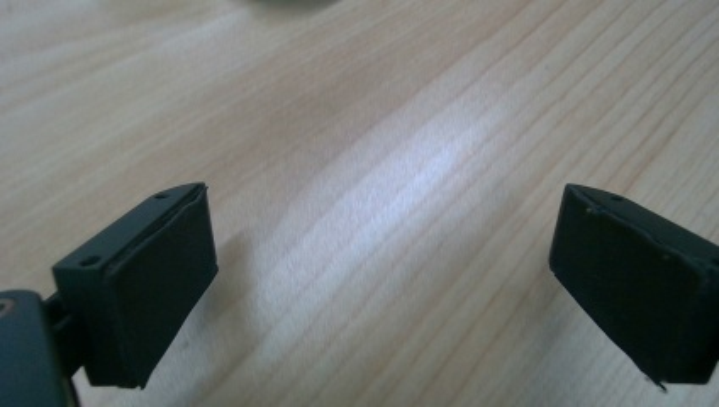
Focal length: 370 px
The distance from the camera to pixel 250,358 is 9.6 cm.
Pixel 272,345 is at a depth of 9.8 cm.
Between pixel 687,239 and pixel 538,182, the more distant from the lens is pixel 538,182.
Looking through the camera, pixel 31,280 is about 10.1 cm away.
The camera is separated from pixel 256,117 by 12.6 cm.
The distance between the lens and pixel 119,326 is 5.9 cm.
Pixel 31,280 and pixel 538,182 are 15.4 cm apart.
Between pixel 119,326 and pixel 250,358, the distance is 4.3 cm.
